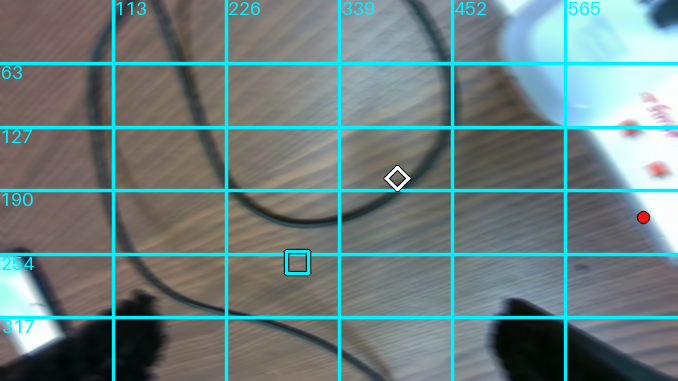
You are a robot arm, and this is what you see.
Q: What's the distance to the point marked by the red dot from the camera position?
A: Roughly 160 millimeters
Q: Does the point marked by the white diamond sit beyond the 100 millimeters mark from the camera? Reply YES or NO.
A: YES
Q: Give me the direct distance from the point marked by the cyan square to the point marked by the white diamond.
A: Roughly 94 millimeters
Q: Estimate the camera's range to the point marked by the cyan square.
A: Roughly 240 millimeters
